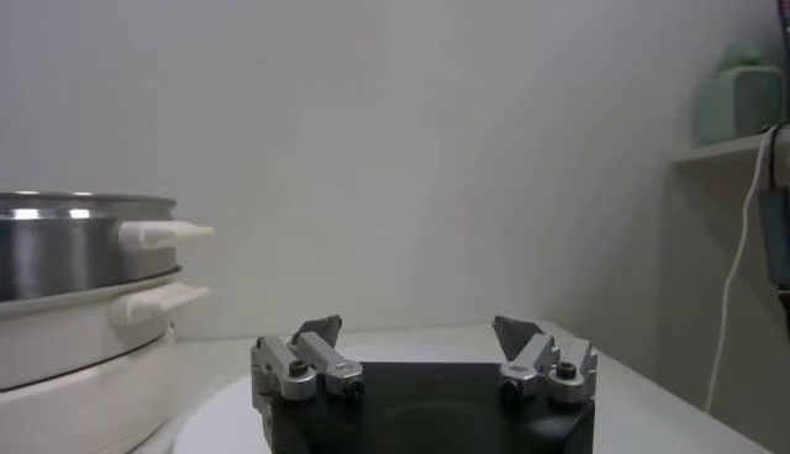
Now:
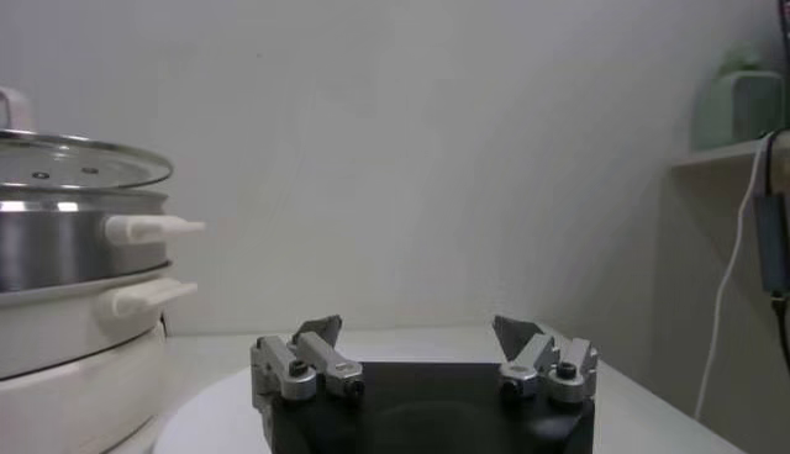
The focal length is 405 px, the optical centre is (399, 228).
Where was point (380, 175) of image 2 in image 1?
[384, 177]
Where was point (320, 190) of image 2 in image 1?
[324, 193]
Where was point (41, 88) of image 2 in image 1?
[47, 98]
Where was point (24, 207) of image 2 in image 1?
[37, 215]
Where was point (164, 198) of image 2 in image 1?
[173, 203]
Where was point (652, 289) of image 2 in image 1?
[657, 285]
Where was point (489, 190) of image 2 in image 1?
[493, 190]
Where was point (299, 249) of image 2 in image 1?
[305, 253]
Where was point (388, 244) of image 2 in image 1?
[393, 246]
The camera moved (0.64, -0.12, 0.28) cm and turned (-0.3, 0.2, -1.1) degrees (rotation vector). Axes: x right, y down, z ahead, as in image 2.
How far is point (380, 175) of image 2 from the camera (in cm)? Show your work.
Match in image 1: (384, 177)
Lens distortion: small
With the camera's turn undone = (384, 177) rotated by (0.3, -0.2, 1.1) degrees = (384, 175)
Disparity in x = 384 − 380 = 4 px, too small to triangulate
Depth by eye ≈ 68.6 cm
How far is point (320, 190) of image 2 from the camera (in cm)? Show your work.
Match in image 1: (324, 193)
Lens distortion: small
With the camera's turn undone = (324, 193) rotated by (0.3, -0.2, 1.1) degrees = (323, 189)
Disparity in x = 323 − 320 = 3 px, too small to triangulate
Depth by eye ≈ 68.0 cm
